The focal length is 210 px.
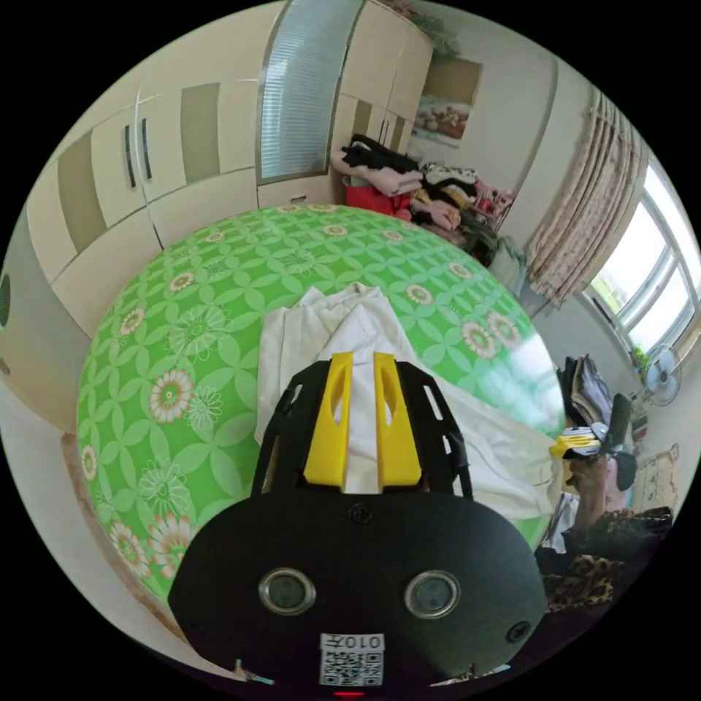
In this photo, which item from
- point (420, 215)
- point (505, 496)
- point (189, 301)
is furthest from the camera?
point (420, 215)

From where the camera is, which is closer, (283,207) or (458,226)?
(283,207)

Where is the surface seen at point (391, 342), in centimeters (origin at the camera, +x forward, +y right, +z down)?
(33.9, 6.5, -2.4)

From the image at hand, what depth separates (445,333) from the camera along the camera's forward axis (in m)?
0.392

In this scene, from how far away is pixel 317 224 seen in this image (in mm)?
569

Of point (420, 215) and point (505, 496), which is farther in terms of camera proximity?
point (420, 215)

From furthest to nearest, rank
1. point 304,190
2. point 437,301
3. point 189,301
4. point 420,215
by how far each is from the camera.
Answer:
point 420,215, point 304,190, point 437,301, point 189,301

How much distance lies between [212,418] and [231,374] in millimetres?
72

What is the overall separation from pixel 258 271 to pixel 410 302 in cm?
34.1

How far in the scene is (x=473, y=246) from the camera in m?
1.374

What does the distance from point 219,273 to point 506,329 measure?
2.361 ft

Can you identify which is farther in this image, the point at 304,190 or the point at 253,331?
the point at 304,190

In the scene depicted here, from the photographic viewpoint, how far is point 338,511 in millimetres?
47

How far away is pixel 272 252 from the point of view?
1.483 feet

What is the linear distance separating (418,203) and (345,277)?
140.4cm

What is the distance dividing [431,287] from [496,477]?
1.413ft

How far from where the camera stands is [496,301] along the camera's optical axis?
510 millimetres

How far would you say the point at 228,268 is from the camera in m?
0.401

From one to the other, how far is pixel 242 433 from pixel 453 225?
176.8 centimetres

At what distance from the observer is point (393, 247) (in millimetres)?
554

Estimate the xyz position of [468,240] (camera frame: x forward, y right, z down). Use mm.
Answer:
(1334, 930, -931)

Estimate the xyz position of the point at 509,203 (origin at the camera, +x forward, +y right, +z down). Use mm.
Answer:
(1185, 1407, -1375)

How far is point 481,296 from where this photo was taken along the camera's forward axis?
503 mm
